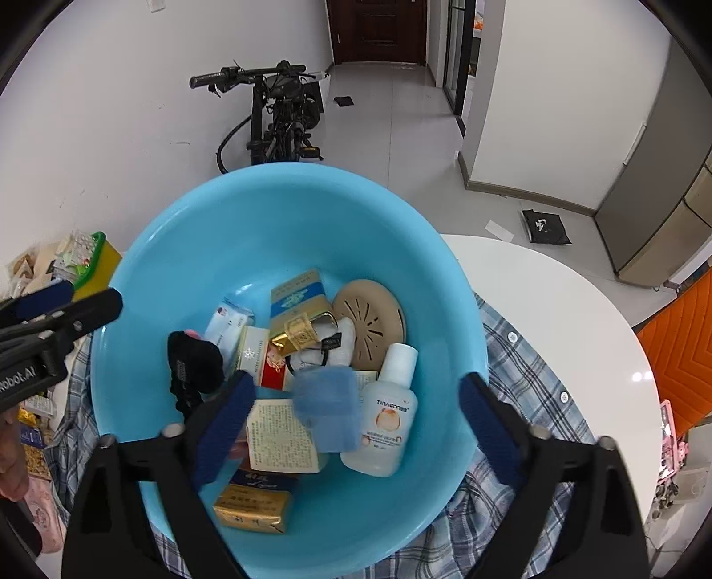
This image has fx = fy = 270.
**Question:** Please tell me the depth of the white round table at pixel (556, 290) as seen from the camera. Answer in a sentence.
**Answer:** The white round table at pixel (556, 290) appears at a camera distance of 290 millimeters.

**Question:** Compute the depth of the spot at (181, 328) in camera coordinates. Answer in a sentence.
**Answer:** The spot at (181, 328) lies at roughly 240 millimeters from the camera.

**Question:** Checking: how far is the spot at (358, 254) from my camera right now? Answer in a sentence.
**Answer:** The photo places the spot at (358, 254) at a depth of 217 millimeters.

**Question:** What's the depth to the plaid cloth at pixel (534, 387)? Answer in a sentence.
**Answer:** The plaid cloth at pixel (534, 387) sits 237 millimeters from the camera.

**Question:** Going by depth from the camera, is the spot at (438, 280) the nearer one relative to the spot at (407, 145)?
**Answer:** Yes

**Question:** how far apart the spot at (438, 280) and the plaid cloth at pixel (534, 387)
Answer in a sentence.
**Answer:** Measured point to point, the spot at (438, 280) and the plaid cloth at pixel (534, 387) are 197 millimeters apart.

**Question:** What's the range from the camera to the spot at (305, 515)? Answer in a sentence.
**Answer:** By my estimate, the spot at (305, 515) is 152 millimeters from the camera.

